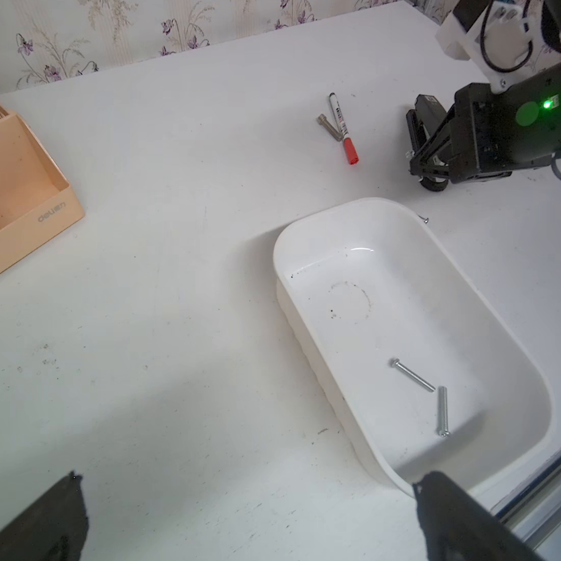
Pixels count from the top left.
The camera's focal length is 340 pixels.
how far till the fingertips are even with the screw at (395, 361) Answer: 20.9 centimeters.
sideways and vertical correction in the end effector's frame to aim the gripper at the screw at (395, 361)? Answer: Right: 13.7 centimeters, then down: 11.8 centimeters.
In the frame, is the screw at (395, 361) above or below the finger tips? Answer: Above.
